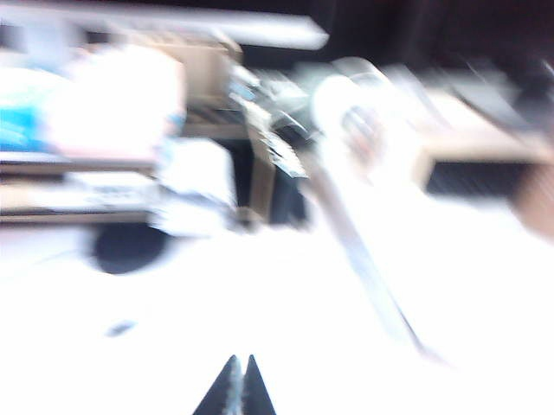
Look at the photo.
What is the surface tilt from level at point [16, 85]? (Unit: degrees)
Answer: 2
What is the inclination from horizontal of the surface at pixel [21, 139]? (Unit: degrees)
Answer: 86
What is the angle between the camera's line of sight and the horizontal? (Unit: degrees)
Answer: 33
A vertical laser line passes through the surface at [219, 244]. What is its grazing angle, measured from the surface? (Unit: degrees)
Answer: 90
